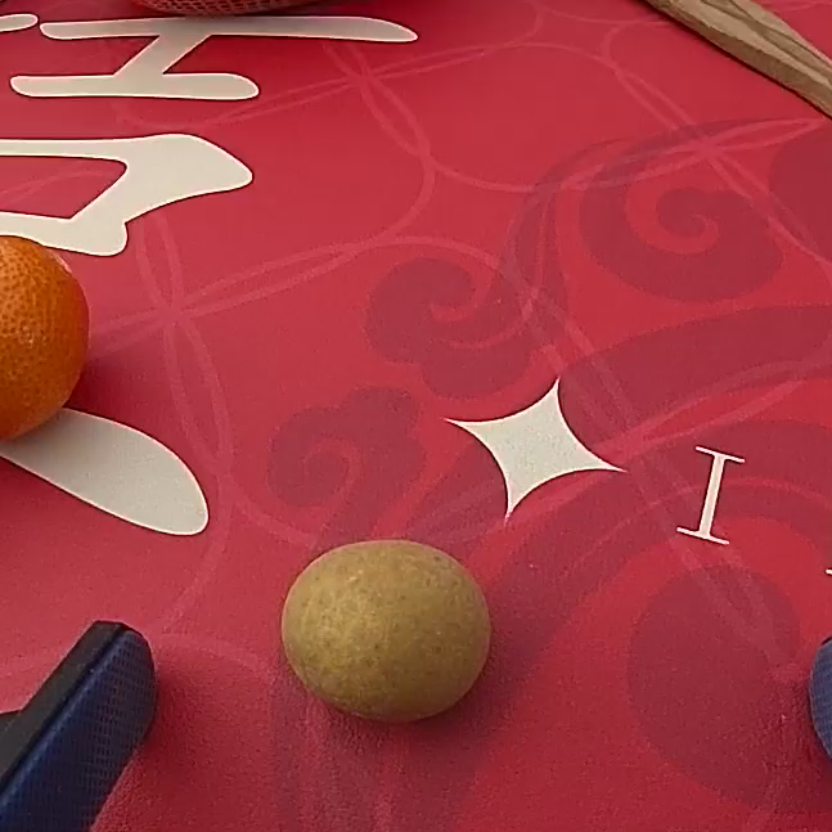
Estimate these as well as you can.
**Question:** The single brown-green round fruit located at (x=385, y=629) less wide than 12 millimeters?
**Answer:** no

